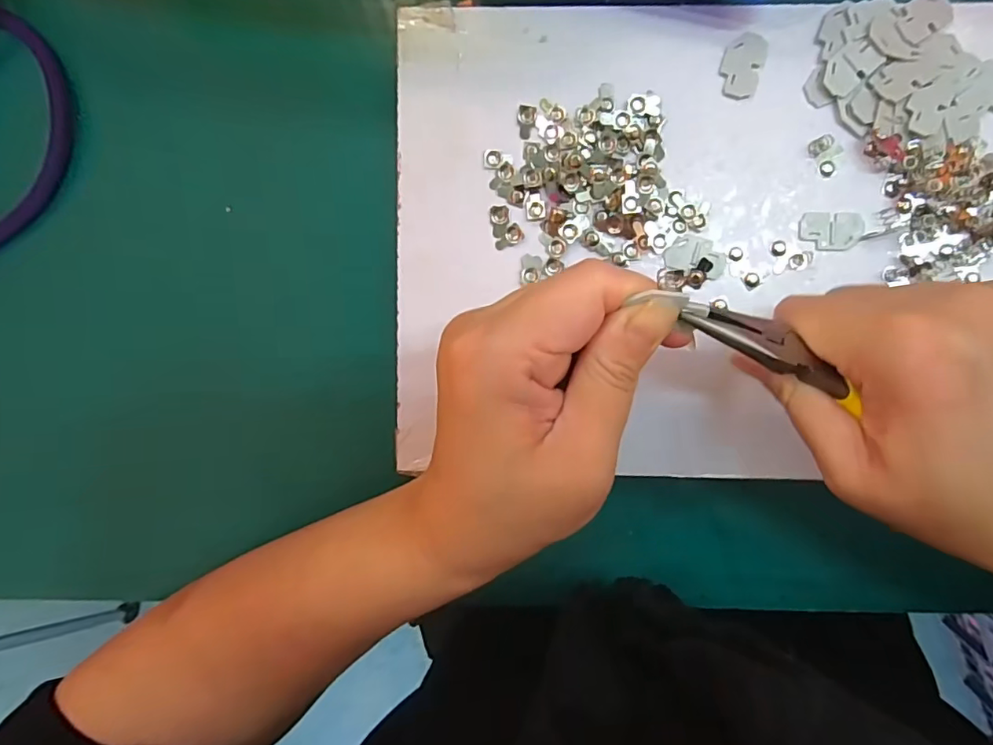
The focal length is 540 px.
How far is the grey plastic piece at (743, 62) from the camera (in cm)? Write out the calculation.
Edges: (753, 32), (731, 99)
Real span ≈ 3.0 cm
Span in pixels = √((753 - 731)² + (99 - 32)²) = 71 px
Distance from the camera = focal length · real span / span in pixels = 540 · 3.0 / 71 = 22.8 cm
